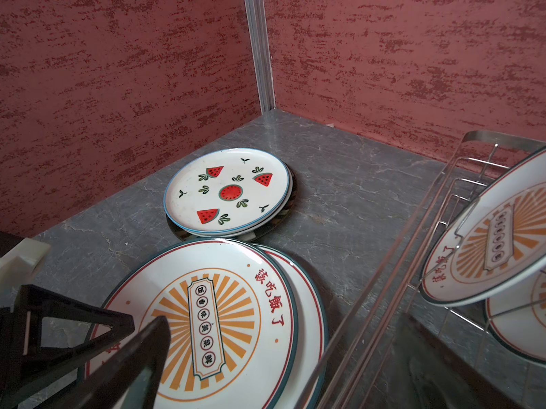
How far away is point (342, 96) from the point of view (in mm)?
534

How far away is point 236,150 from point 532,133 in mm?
481

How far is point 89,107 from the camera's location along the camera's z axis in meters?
0.443

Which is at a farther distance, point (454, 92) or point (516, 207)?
point (454, 92)

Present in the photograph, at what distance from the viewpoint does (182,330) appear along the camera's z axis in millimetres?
246

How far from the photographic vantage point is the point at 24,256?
200mm

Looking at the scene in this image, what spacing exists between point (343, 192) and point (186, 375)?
321 mm

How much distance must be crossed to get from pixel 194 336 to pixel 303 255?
160 millimetres

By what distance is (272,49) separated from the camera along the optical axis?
61.3 centimetres

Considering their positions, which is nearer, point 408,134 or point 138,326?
point 138,326

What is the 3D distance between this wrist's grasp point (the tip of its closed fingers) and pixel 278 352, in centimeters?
15.0

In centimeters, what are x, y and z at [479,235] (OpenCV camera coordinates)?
(21.8, 3.0, 23.7)

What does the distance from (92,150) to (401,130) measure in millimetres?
639

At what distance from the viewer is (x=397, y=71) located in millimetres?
420

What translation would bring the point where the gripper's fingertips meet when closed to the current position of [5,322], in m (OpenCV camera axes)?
(-0.166, 0.020, 0.052)

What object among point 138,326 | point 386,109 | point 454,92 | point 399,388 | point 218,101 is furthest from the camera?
point 218,101

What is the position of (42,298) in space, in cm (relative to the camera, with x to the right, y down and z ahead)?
(-16.2, 6.2, 16.7)

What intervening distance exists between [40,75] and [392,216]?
60.8 centimetres

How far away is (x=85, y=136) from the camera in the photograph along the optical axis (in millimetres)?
458

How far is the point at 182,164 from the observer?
1.743ft

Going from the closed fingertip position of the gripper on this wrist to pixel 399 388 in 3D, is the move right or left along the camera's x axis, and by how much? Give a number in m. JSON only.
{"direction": "right", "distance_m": 0.115}

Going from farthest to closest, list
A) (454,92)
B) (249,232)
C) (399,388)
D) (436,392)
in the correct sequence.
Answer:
(454,92) → (249,232) → (399,388) → (436,392)

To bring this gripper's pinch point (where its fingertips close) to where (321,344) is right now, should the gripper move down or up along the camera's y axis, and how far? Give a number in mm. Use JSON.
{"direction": "down", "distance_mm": 78}

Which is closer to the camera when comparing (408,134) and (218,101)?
(408,134)

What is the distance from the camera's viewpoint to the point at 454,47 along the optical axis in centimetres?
34.6

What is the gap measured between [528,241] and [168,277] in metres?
0.339

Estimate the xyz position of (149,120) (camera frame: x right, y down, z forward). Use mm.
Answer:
(-280, -179, 525)
